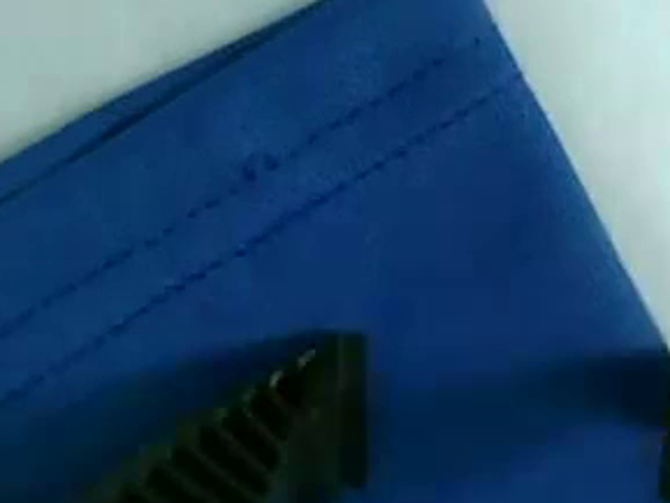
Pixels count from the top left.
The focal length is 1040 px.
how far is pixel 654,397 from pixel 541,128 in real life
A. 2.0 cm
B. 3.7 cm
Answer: B.
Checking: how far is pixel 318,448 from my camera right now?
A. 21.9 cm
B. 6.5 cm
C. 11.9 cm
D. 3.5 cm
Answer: C.
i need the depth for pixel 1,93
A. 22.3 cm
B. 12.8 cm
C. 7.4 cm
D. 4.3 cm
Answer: B.
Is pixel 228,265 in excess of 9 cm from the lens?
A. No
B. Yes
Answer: B.
